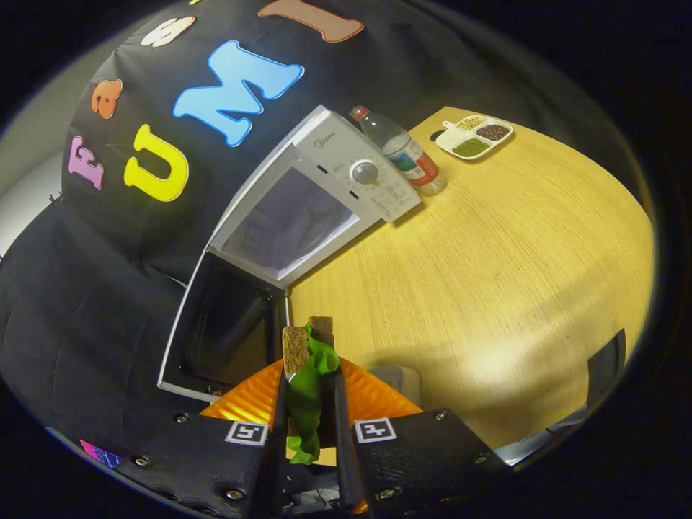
how far the spot at pixel [401, 197] from the wooden table located at [492, 274]
20.2 cm.
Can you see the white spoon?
No.
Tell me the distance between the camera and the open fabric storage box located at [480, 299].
Not in view.
Point to the red label, then give the depth in centimeters.
[422, 172], 35.7 cm
At which pixel can you see the white divided dish, and how far away, in centimeters?
[474, 135], 36.3 cm
